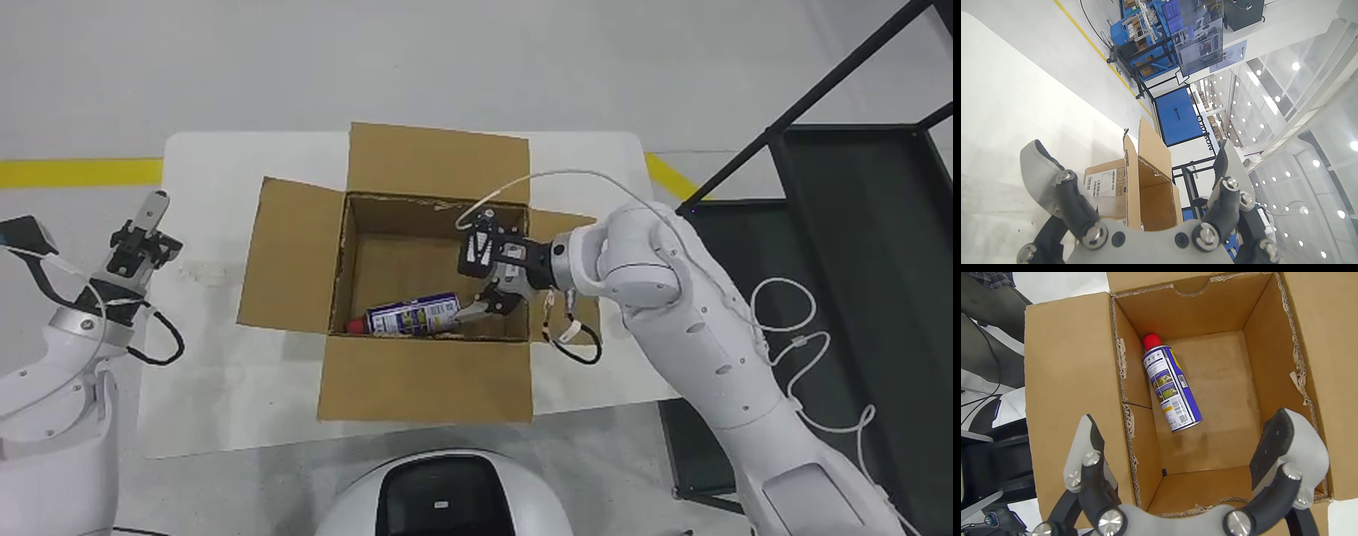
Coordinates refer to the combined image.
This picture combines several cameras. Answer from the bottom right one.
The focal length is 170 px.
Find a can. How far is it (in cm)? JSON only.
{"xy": [1171, 386], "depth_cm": 29.8}
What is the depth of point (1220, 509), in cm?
6.1
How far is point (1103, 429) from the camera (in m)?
0.21
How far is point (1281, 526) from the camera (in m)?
0.19
